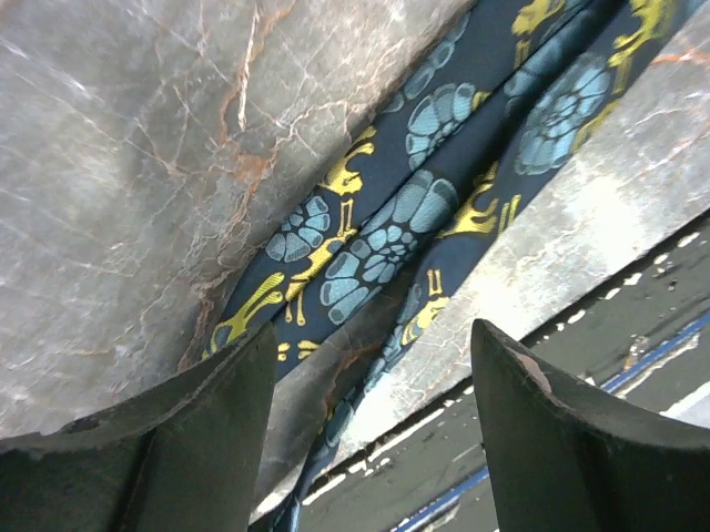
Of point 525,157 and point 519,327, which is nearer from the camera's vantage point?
point 525,157

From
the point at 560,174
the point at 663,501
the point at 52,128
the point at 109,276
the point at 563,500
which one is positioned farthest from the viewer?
the point at 560,174

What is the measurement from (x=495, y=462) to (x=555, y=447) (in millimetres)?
43

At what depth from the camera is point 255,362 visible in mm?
121

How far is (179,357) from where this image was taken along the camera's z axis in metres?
0.176

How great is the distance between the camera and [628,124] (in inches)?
7.26

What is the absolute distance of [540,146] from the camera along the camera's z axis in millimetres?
163

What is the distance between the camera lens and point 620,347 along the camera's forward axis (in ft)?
0.802

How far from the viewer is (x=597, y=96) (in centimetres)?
15.9

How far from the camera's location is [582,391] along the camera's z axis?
8.6 centimetres

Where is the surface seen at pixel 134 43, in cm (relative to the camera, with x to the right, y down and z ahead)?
(-5.9, -5.9, 13.0)

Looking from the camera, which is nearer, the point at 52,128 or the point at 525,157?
the point at 52,128

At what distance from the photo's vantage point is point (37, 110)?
13.1 centimetres

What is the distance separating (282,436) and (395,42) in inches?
6.29

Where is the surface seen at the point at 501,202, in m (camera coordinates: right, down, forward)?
(0.053, -0.023, 0.169)

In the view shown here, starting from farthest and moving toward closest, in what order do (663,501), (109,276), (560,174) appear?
(560,174)
(109,276)
(663,501)

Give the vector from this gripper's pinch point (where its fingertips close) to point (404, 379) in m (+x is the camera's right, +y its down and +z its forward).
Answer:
(0.017, 0.031, 0.063)

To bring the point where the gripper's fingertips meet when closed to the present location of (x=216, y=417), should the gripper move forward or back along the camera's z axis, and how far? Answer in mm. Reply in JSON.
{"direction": "back", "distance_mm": 56}

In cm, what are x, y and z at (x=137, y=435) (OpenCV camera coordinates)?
(-2.9, 2.3, 6.5)

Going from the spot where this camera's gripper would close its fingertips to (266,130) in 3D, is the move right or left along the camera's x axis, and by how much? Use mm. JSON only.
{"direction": "left", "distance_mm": 32}

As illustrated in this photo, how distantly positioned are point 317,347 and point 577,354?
0.137 meters

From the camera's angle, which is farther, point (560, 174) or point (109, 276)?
point (560, 174)

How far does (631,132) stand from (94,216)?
0.197m

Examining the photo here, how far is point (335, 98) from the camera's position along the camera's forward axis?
0.493ft

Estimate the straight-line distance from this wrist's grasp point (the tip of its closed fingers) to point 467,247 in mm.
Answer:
51

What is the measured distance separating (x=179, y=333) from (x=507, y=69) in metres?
0.145

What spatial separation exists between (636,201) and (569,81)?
3.13 inches
